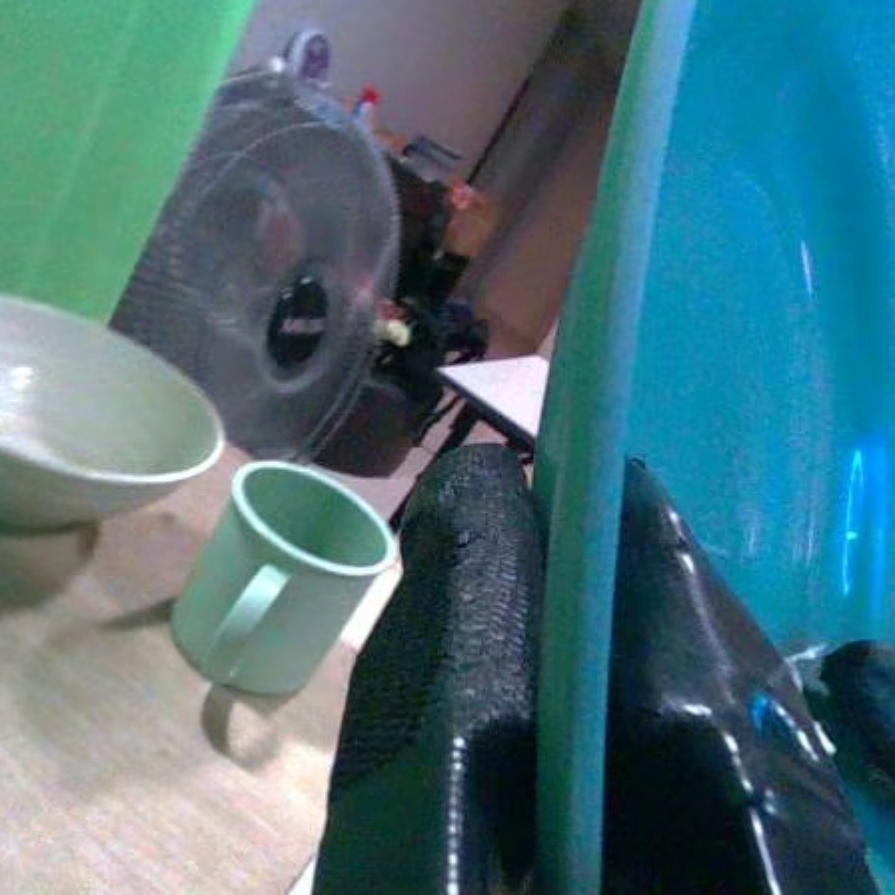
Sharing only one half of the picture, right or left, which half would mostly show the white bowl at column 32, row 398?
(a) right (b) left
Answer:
b
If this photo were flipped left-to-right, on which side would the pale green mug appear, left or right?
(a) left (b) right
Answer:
b
